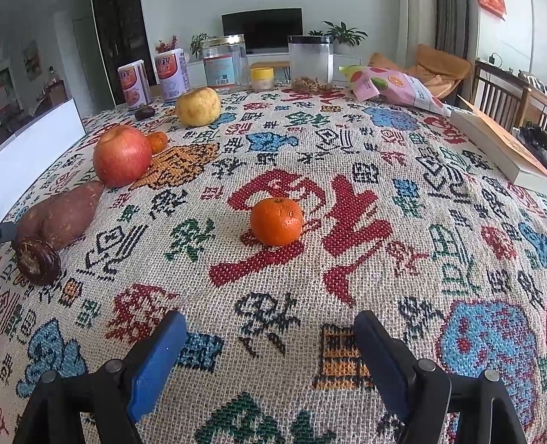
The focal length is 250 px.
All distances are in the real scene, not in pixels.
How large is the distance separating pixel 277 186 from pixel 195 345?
5.39 inches

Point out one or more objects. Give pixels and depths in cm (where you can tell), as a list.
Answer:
- snack bag [395,86]: 35.9 cm
- book [506,149]
- small yellow-lidded jar [262,79]: 44.0 cm
- sweet potato [61,215]: 15.5 cm
- mandarin [276,221]: 14.4 cm
- apple [122,160]: 20.6 cm

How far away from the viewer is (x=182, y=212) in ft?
0.620

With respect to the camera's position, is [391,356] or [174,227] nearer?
[391,356]

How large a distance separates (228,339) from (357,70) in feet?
1.571

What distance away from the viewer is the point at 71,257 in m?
0.161

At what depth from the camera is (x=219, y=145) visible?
0.880 ft

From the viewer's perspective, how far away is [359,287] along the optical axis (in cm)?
13.2

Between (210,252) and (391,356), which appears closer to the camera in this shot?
(391,356)

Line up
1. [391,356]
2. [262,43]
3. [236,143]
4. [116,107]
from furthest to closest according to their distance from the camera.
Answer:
[262,43], [116,107], [236,143], [391,356]

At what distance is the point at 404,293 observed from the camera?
12.5cm

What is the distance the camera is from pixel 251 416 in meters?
0.085

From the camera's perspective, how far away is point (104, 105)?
3246 millimetres

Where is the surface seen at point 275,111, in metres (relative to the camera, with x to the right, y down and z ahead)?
(0.004, -0.165, 0.353)

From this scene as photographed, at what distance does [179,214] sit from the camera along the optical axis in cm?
18.8

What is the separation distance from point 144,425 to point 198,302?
7.4cm

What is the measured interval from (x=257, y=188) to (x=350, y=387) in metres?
0.160

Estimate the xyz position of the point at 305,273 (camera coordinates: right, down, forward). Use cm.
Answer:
(1.9, 2.9, 14.1)
